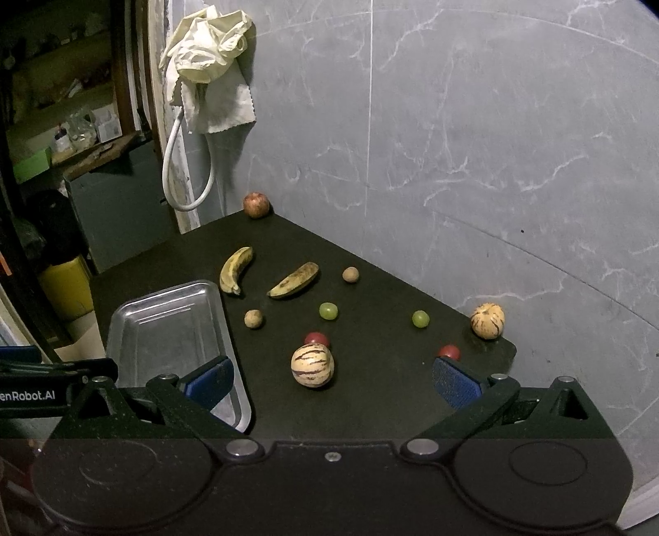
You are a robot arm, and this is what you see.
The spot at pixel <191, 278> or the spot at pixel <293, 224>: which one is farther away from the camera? the spot at pixel <293, 224>
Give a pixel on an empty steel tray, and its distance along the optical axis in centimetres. <136, 313>, 46.2 cm
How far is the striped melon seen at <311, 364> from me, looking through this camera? about 34.1 cm
